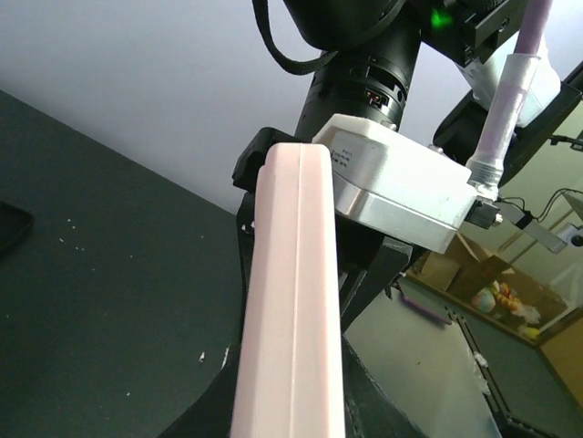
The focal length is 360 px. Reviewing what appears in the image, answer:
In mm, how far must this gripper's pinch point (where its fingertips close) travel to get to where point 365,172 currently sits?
61

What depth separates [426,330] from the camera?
31.21 inches

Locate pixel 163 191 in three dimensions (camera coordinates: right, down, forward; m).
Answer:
(-0.235, -0.056, 0.653)

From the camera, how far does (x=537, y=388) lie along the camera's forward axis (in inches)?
103.39

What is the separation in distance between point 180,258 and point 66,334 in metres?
0.198

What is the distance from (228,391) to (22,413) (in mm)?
343

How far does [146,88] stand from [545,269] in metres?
3.313

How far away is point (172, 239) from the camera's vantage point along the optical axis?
0.571 m

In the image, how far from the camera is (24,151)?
535 mm

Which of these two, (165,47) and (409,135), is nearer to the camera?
(165,47)

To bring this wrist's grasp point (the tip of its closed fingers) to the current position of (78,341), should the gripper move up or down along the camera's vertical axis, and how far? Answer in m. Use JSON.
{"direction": "down", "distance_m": 0.093}

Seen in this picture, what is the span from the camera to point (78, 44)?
0.635 m

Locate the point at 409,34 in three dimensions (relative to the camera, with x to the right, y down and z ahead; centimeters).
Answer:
(6.7, -10.7, 20.3)

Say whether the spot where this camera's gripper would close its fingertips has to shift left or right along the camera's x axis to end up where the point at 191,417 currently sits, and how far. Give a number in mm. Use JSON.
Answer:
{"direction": "left", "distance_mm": 17}

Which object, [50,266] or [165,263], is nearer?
[50,266]

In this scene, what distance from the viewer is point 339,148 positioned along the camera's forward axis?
138 mm

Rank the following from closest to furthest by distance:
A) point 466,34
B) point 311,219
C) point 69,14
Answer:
point 311,219, point 466,34, point 69,14

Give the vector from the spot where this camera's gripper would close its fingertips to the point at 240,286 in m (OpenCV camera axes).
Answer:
(-0.083, 0.070, 0.481)

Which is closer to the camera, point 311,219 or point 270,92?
point 311,219

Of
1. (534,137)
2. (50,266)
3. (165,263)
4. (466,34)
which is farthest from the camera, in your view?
(165,263)

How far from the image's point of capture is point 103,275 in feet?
1.477

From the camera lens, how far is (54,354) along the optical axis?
1.148 ft

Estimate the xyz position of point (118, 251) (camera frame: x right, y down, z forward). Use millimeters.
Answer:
(-239, 41, 492)

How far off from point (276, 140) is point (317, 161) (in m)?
0.073

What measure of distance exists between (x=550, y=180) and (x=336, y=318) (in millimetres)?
2101

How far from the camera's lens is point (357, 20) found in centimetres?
16.5

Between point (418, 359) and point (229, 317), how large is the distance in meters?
0.401
